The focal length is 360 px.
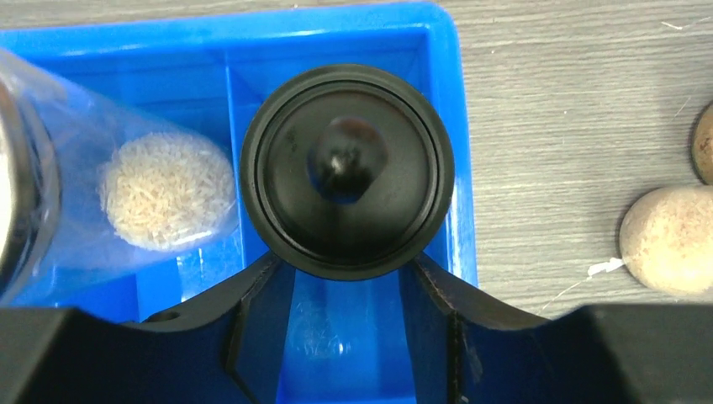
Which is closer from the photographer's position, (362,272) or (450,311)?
(450,311)

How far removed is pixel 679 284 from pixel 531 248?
74 mm

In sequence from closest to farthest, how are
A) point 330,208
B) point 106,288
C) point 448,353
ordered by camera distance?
point 448,353 < point 330,208 < point 106,288

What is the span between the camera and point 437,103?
13.2 cm

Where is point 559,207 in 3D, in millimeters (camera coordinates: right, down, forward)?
(124, 1, 217)

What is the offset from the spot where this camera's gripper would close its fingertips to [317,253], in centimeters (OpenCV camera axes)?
(-0.6, -0.5, -5.1)

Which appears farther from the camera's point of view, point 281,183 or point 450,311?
point 281,183

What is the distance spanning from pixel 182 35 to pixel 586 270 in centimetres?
24.2

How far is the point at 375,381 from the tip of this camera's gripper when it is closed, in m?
0.110

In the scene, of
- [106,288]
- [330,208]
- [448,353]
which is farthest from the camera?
[106,288]

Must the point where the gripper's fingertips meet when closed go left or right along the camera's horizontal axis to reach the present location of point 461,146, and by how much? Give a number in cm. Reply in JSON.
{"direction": "right", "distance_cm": 4.3}

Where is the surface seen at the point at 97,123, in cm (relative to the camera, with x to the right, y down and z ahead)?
(-6.7, -2.2, 9.4)

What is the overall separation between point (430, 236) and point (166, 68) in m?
0.122

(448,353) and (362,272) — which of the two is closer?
(448,353)

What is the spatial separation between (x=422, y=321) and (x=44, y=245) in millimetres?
87

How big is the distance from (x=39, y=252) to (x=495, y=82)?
0.727ft

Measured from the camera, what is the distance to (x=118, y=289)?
0.199 m

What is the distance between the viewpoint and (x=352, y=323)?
0.705ft

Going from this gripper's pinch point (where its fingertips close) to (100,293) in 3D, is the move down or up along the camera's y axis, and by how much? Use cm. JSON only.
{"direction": "down", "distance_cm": 2.6}

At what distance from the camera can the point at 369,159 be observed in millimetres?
85

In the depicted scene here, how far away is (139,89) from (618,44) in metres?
0.263

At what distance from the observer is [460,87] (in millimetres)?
131

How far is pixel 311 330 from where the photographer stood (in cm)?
21.5

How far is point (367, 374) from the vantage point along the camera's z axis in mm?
215

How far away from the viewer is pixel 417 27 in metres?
0.129

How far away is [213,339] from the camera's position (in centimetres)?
6.4

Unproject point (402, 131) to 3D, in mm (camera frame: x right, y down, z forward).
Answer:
(14, -20, 99)
